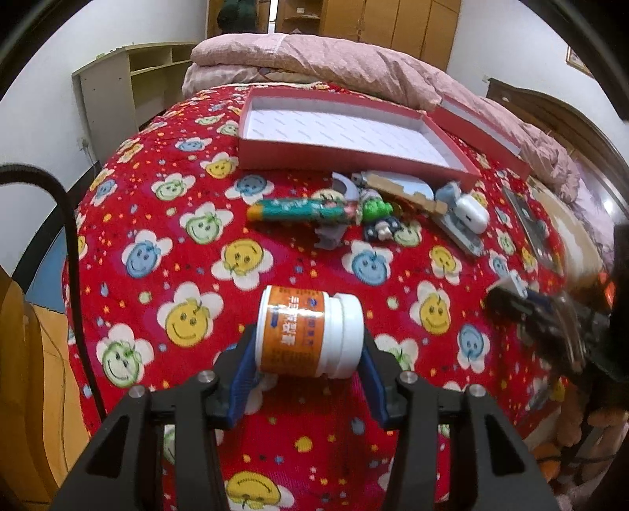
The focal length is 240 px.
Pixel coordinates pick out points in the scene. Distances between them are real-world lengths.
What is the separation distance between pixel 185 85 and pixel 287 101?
63.8cm

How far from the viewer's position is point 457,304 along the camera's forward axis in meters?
0.16

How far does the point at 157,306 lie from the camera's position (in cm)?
12.7

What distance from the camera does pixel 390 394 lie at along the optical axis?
0.07 m

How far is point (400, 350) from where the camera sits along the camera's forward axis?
134 millimetres

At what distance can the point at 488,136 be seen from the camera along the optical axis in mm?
354

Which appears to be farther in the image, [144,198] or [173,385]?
[144,198]

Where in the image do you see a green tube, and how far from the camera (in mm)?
(302,208), 157 mm

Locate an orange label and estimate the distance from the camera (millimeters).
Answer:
[307, 332], 89 millimeters

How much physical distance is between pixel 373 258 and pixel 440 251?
2.75 inches

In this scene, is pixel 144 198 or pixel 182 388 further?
pixel 144 198

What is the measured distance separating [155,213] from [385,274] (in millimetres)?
183

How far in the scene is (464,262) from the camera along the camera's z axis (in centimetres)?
18.2

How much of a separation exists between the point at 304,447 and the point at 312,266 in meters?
0.11

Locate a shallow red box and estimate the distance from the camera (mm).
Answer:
(354, 157), 196 mm

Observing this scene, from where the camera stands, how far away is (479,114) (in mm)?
428

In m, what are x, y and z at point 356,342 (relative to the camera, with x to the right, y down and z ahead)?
(0.021, 0.030, 0.092)

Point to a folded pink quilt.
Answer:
(322, 58)

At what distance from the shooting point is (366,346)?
0.10 meters

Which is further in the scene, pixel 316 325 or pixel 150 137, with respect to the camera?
pixel 150 137

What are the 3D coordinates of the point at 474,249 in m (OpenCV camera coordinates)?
(0.158, -0.019, 0.183)
